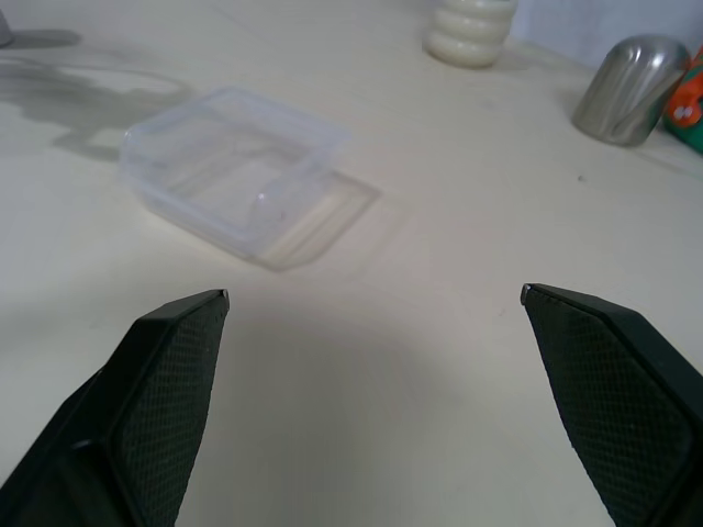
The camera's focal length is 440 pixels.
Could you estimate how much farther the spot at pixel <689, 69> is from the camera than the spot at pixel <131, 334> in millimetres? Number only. 350
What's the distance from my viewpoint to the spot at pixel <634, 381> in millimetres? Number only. 65
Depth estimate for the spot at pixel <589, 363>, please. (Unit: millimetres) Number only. 77
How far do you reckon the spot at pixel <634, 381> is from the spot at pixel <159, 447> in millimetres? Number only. 74
